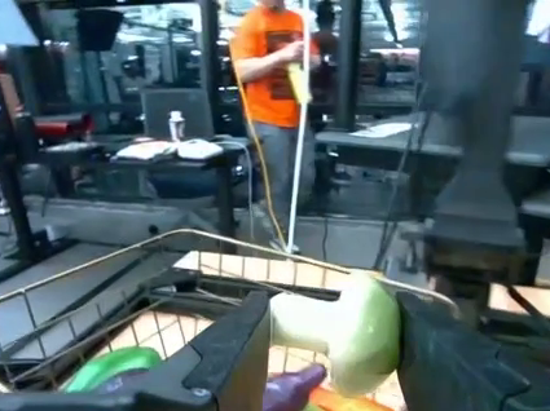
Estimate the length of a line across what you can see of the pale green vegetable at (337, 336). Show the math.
True size ≈ 2.3 cm
Edges: (328, 301), (353, 394)
Size in the image = √((353 − 328)² + (394 − 301)²) = 96 px
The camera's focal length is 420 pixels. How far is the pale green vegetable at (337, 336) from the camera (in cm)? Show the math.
Distance = focal length × true size ÷ size in the image = 420 × 2.3 ÷ 96 = 10.1 cm
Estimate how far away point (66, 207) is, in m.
3.406
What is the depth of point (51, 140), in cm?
207.7
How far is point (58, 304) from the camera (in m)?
2.080
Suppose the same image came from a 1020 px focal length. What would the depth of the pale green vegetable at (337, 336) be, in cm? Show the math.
Distance = focal length × true size ÷ size in the image = 1020 × 2.3 ÷ 96 = 24.4 cm
